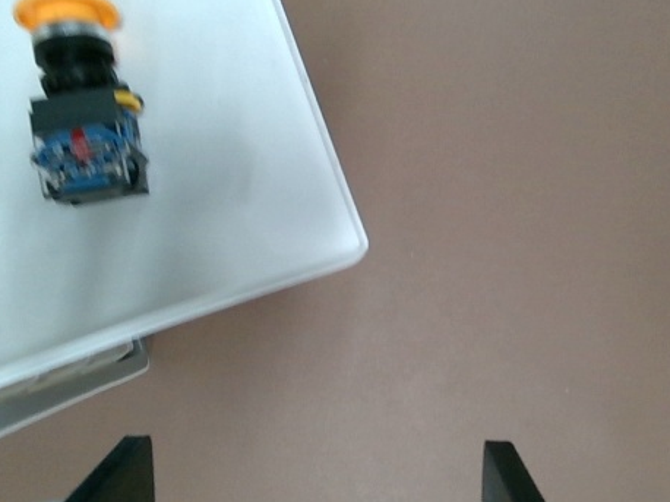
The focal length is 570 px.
- Could you tell me the side and height adjustment to line the gripper up with the button near (78, 100)?
- Left 98 mm / up 110 mm
- How far in front of the tool tip does the button near (78, 100) sit along the approach axis, ignoring sideways offset?
- 69 mm
